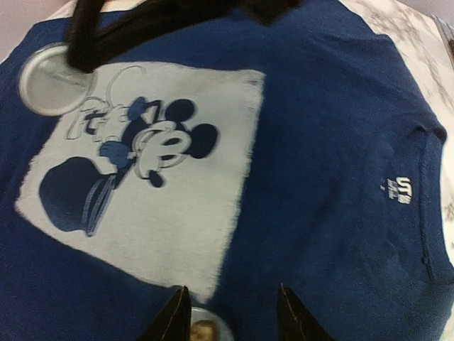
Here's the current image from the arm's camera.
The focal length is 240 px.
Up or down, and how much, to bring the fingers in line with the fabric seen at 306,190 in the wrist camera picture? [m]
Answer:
up: 0.016 meters
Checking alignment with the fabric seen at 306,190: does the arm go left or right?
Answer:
right
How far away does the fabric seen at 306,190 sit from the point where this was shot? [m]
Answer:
0.150 meters
